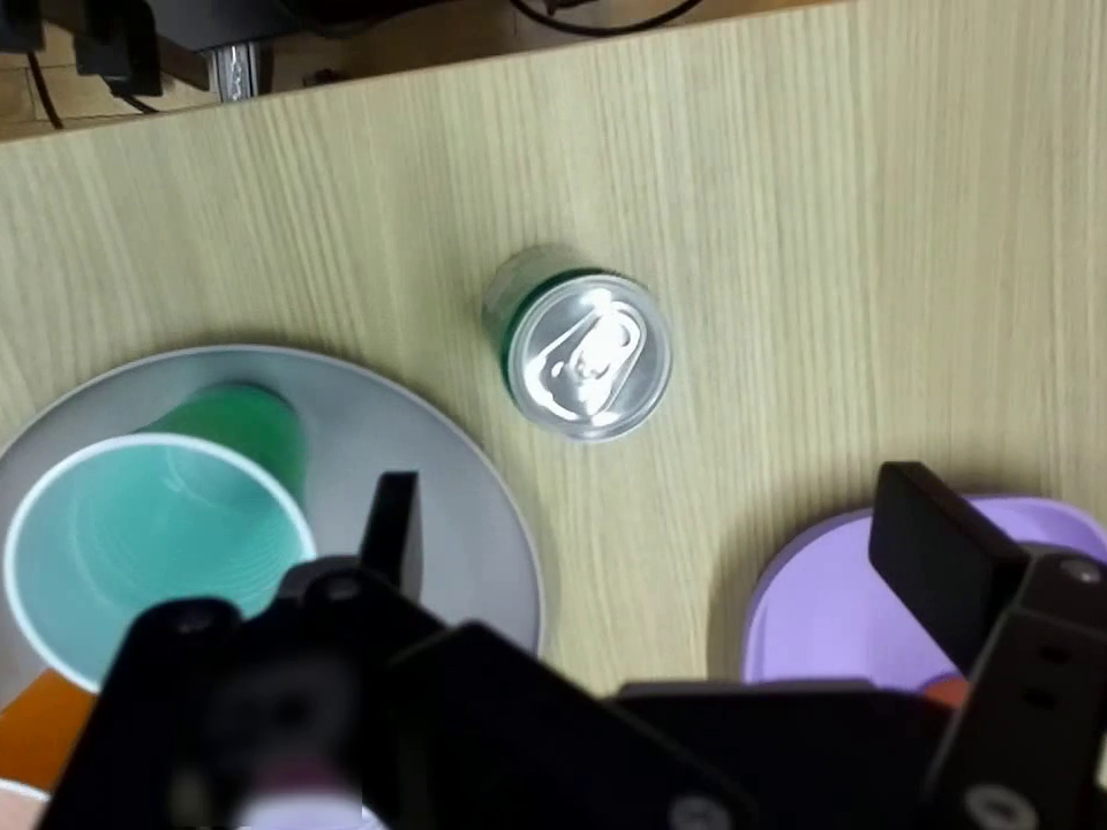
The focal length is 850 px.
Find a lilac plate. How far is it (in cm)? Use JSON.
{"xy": [833, 629], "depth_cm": 42.3}
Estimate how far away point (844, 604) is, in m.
0.420
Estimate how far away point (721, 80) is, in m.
0.347
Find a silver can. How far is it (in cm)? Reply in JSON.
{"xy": [571, 318], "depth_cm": 26.1}
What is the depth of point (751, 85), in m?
0.349
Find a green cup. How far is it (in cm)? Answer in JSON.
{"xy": [162, 520], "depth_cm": 33.3}
